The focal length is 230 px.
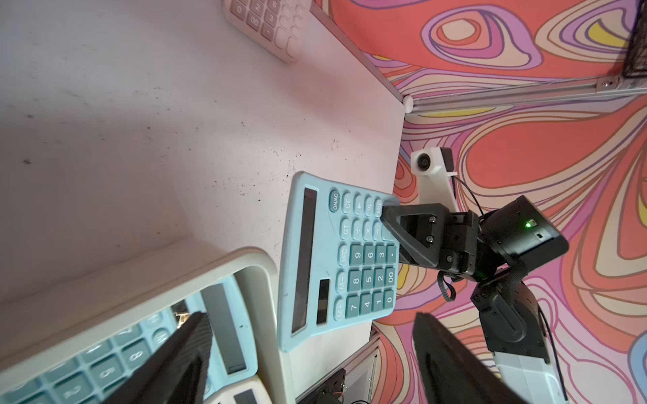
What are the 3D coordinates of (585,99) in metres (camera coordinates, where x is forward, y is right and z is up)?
(0.506, 0.585, 0.209)

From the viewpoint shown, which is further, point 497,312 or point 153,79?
point 497,312

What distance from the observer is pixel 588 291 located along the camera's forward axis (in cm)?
47.7

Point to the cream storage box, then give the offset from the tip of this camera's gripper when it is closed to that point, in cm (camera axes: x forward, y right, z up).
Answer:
(260, 277), offset (10.7, -5.8, -1.6)

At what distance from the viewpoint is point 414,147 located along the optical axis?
746mm

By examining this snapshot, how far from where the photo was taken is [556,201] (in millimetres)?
519

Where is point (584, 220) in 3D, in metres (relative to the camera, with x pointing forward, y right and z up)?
(0.489, 0.563, -0.044)

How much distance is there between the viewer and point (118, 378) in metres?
0.16

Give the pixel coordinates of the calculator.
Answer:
[336,258]

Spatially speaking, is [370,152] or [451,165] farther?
[370,152]

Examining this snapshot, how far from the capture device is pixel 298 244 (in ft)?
0.56

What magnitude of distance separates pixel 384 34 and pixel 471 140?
37.9 cm

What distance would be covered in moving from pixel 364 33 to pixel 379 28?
32 mm

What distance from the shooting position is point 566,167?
51.5cm

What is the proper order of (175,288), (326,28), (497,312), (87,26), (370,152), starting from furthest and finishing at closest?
1. (370,152)
2. (326,28)
3. (497,312)
4. (87,26)
5. (175,288)

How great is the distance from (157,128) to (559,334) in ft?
2.70

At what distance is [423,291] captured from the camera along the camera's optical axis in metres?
0.69

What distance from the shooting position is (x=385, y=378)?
75.5 cm

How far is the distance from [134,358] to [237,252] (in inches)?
3.86
